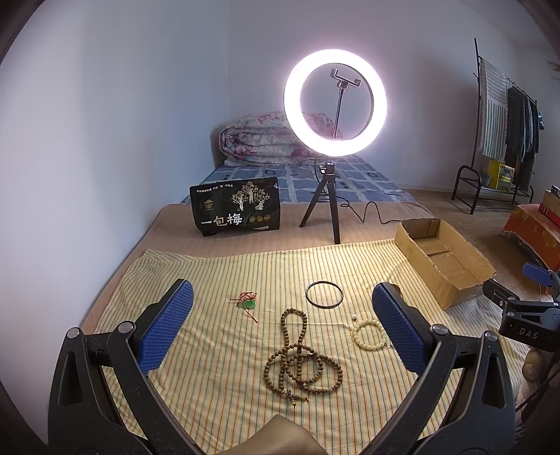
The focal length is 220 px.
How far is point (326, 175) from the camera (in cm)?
51.4
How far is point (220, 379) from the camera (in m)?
0.237
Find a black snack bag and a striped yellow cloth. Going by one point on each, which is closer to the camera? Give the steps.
Black snack bag: at (236, 206), depth ~ 54.7 cm
Striped yellow cloth: at (217, 350), depth ~ 27.8 cm
Depths: 27.8 < 54.7
Closer to the camera: striped yellow cloth
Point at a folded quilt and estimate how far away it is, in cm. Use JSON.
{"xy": [258, 140], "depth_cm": 120.4}
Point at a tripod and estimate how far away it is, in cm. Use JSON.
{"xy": [332, 201], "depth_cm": 52.8}
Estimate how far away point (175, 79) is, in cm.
66.0
